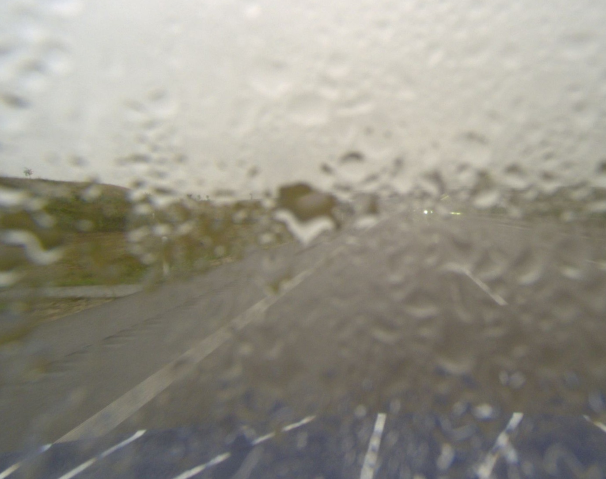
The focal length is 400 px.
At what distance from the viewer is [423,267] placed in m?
10.8

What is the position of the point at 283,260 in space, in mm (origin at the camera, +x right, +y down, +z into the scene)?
(-456, 673, 14120)

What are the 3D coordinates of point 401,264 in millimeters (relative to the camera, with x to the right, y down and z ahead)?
(2953, 720, 11380)

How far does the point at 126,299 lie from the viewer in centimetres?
883

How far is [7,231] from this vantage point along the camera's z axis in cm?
2730

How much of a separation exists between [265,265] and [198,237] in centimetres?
1311

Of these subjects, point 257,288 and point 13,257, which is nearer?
point 257,288

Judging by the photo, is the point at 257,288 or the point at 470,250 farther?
the point at 470,250

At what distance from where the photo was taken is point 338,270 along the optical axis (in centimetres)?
1098

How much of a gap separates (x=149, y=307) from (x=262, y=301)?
1963 mm

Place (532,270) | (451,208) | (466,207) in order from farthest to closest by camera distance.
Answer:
(451,208), (466,207), (532,270)

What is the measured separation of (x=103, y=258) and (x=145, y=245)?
433cm

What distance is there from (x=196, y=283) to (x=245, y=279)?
112 centimetres

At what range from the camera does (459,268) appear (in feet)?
33.5

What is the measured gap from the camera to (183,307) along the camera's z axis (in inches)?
306

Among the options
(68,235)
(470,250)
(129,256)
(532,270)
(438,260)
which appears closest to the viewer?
(532,270)

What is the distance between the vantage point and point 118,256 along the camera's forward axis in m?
16.9

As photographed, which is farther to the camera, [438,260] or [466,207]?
[466,207]

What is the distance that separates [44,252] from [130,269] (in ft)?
20.1

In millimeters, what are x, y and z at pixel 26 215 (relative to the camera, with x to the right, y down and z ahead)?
(-16829, -1667, 29516)

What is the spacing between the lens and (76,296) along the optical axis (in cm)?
963

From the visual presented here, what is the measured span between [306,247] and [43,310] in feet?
37.0

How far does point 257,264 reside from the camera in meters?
13.3
